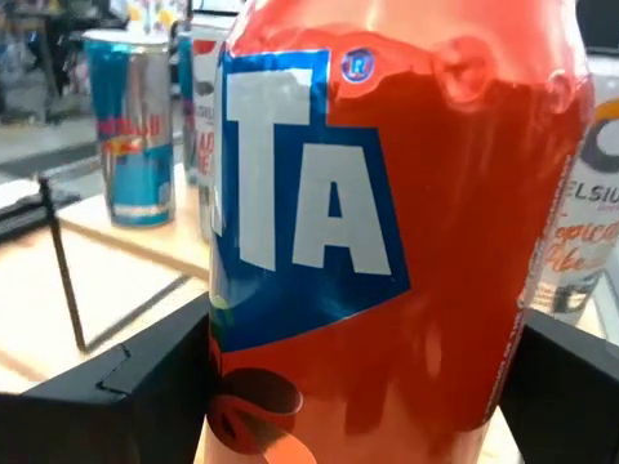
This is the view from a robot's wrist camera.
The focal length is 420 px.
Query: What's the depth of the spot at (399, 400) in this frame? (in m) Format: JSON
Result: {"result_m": 0.068}
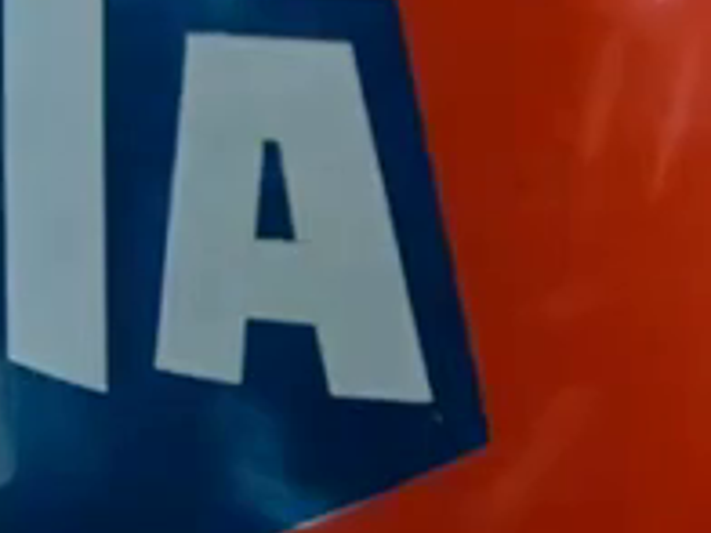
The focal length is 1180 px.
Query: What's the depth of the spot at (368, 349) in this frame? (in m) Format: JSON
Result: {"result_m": 0.061}
